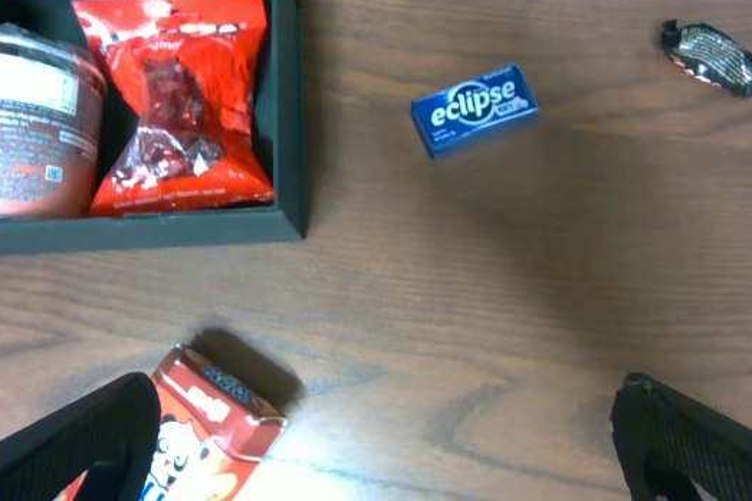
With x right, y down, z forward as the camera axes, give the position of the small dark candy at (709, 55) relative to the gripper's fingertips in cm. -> [22.7, -16.3, 22.7]
